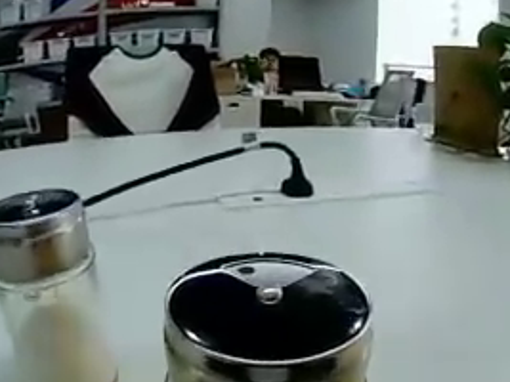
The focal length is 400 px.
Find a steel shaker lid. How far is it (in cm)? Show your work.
Pixel: (249, 306)
Opposite edges: (167, 308), (369, 308)
Span in the image = 369 - 167 = 202 px
True span ~ 4.2 cm
Depth = focal length * true span / span in the image = 400 * 4.2 / 202 = 8.3 cm
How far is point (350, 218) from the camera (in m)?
0.386
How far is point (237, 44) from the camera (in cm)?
455.6
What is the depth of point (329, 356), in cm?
7.1
